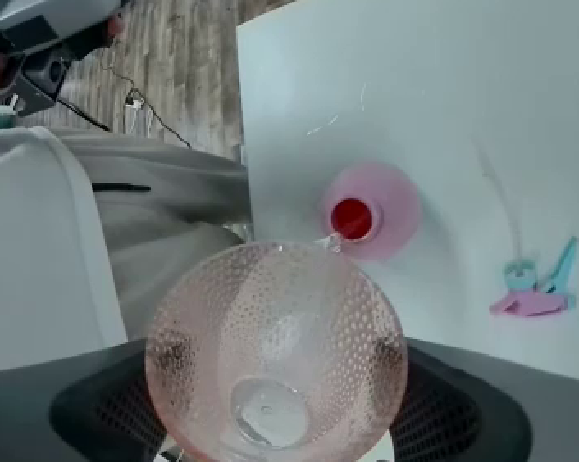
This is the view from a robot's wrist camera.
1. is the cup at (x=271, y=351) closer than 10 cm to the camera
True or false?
True.
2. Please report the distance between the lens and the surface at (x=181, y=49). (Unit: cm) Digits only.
136.8
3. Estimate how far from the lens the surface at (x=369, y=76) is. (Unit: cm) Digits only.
24.7
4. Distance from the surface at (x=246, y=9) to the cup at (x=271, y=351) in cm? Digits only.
171.1
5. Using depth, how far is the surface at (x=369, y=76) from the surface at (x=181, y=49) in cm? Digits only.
174.1
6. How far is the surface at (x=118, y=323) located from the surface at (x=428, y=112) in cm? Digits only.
34.2
